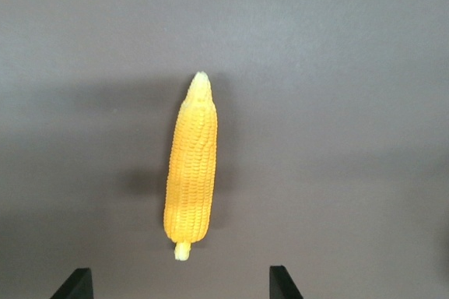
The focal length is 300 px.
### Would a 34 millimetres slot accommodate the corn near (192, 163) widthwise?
No.

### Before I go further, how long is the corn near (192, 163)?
around 205 millimetres

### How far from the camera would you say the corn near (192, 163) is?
Maybe 295 millimetres.

